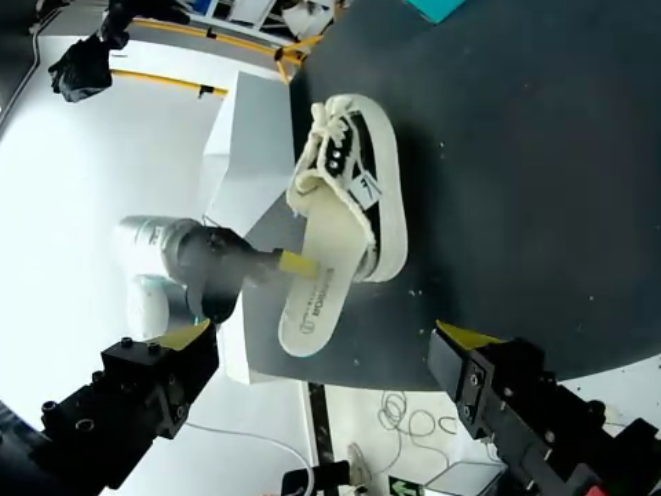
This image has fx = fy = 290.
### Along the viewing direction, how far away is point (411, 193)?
Its depth is about 0.318 metres.

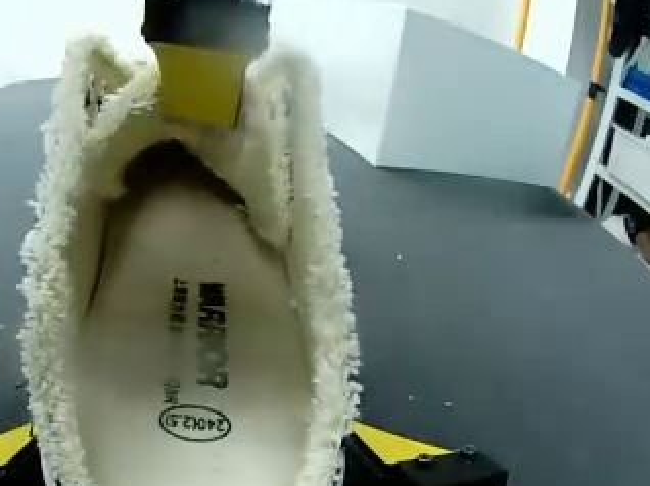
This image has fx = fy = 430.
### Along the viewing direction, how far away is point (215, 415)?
Its depth is about 0.091 metres.

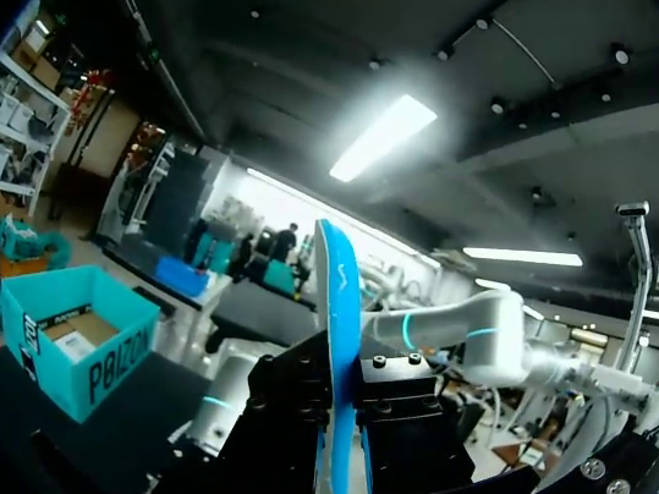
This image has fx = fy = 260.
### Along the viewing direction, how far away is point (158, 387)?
Its depth is about 0.492 metres.

